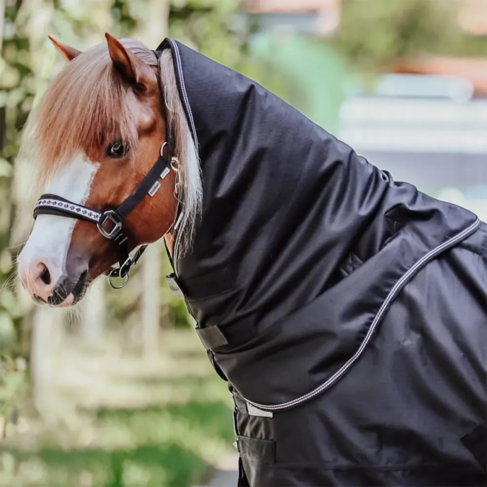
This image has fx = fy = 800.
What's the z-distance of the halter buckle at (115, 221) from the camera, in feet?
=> approximately 5 feet
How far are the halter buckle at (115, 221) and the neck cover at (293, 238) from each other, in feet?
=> approximately 1 foot
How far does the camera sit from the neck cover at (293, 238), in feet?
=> approximately 5 feet
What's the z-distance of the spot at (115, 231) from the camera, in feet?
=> approximately 5 feet
